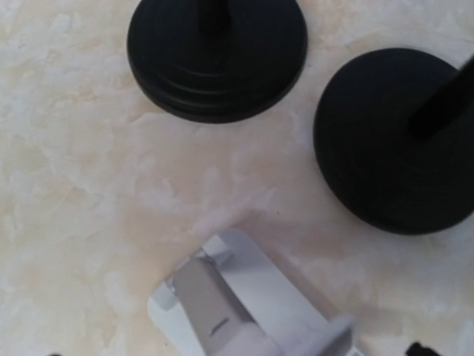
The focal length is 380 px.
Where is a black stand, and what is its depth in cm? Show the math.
Pixel: (212, 61)
Edges: (129, 61), (304, 61)
Size in the image = 304 - 129 = 175 px
Physical size ≈ 10.5 cm
Distance from the camera = focal length · physical size / size in the image = 380 · 10.5 / 175 = 22.8 cm
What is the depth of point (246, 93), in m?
0.209
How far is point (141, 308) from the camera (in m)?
0.195
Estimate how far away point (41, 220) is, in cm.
20.7
